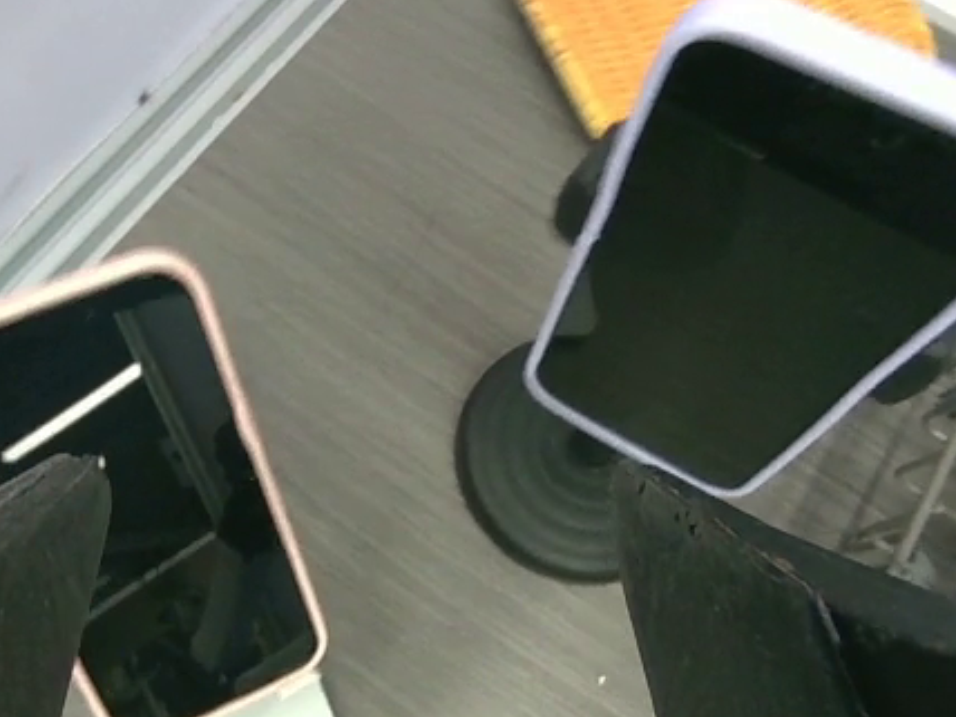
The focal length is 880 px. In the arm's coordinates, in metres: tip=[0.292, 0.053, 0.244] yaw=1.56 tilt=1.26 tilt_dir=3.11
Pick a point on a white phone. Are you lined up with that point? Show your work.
White phone: pixel (818, 190)
Where the gripper would land if lowered vertically: (329, 628)
Offset right in the image ≈ 0.085 m
Offset up in the image ≈ 0.053 m
Image right, in the arm's axes = (cos(yaw), sin(yaw)) = (cos(1.56), sin(1.56)) = (0.011, 1.000)
Image up, in the arm's axes = (-sin(yaw), cos(yaw)) = (-1.000, 0.011)
Move = offset right × image right + offset up × image up = 0.085 × (0.011, 1.000) + 0.053 × (-1.000, 0.011) = (-0.052, 0.086) m
Goal = tip + move = (0.292, 0.053) + (-0.052, 0.086) = (0.240, 0.139) m
Length of the move = √((-0.052)² + 0.086²) = 0.100 m
Lined up (within 0.02 m)? 0.100 ≥ 0.02, so no
